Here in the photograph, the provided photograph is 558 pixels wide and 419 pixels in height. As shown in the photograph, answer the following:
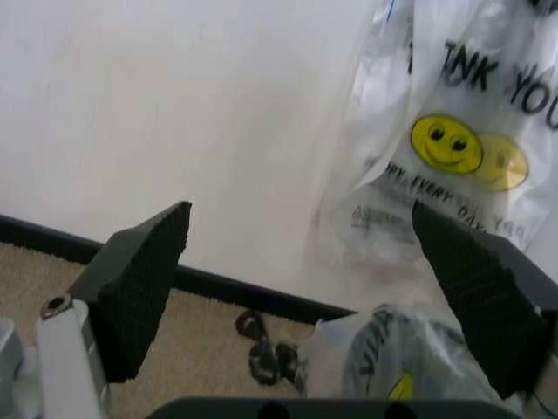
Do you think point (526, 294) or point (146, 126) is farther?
point (146, 126)

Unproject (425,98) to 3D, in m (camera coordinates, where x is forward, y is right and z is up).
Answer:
(0.348, 0.183, 0.104)

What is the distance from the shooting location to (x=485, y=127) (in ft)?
1.31

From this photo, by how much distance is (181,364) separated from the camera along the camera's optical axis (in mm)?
494

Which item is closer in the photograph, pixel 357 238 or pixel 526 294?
pixel 526 294

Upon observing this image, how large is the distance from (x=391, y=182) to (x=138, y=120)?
413 mm

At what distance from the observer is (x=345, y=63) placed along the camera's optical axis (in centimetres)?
40.8

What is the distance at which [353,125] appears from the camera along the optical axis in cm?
41.1

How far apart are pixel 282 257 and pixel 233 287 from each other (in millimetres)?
116

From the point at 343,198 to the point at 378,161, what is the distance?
6.4cm

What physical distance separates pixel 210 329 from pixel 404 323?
36.5 centimetres

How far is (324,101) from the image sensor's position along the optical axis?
431 millimetres

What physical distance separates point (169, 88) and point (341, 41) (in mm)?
259

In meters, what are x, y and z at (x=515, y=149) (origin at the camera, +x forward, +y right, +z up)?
(0.362, 0.309, 0.058)

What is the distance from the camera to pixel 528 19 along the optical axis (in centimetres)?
34.9

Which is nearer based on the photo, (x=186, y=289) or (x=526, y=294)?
(x=526, y=294)

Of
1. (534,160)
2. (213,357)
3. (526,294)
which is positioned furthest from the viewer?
(213,357)

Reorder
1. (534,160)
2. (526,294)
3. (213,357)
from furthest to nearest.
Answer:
(213,357), (534,160), (526,294)

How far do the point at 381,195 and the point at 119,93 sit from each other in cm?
42.9

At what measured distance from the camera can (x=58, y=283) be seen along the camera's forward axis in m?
0.53

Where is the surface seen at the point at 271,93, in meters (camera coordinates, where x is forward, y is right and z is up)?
(0.428, -0.008, 0.132)

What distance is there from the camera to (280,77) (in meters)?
0.42

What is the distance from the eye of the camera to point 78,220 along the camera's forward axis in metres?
0.53
